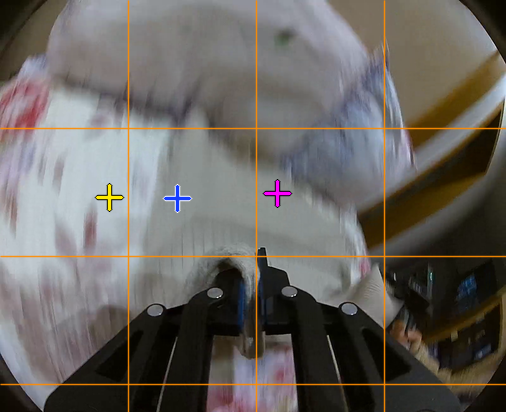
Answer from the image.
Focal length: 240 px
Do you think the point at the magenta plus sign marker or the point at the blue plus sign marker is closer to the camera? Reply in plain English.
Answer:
Looks like the point at the blue plus sign marker.
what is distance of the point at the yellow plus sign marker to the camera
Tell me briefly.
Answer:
Around 18.7 cm.
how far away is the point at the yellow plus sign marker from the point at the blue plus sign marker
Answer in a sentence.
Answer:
It's about 8.5 cm.
